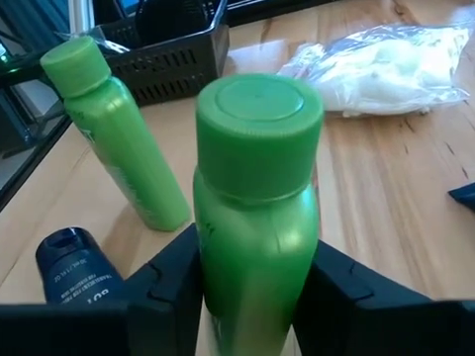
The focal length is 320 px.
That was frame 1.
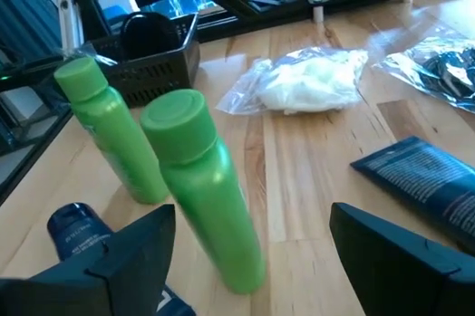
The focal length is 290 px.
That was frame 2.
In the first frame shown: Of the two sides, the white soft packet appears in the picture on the right.
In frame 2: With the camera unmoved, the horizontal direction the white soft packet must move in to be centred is left.
